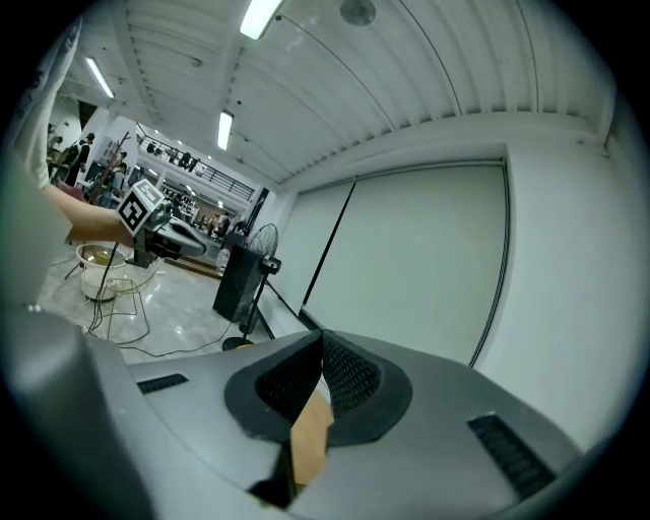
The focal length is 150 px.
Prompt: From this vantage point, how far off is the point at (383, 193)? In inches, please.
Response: Depth: 62.5 inches.

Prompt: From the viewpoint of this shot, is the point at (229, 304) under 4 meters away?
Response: Yep.

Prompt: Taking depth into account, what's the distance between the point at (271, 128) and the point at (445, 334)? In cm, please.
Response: About 317.0 centimeters apart.

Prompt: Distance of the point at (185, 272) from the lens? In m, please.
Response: That's 2.470 meters.

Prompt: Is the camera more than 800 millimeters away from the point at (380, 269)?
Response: Yep.

